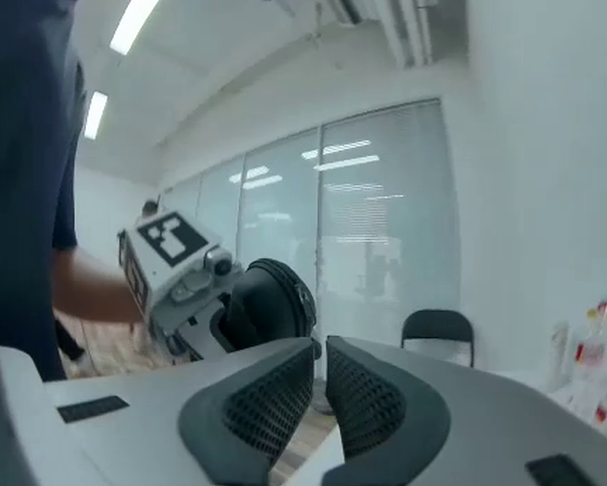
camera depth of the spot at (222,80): 2.42 metres.
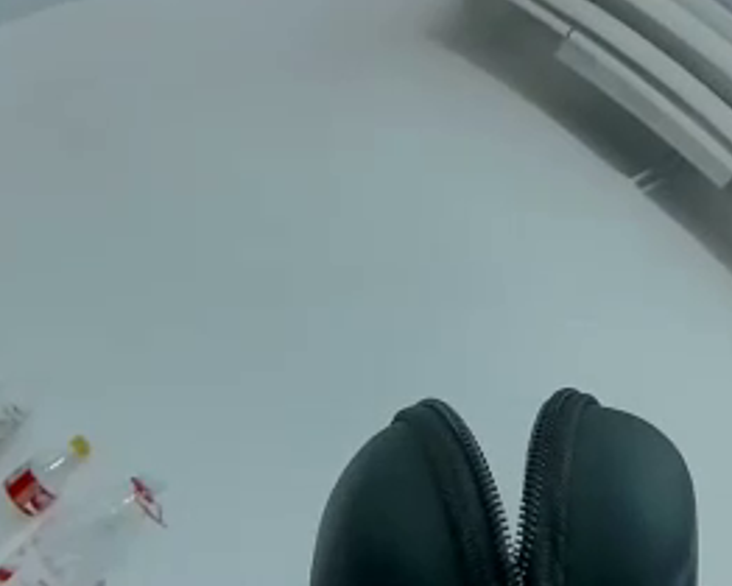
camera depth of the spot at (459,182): 1.12 metres.
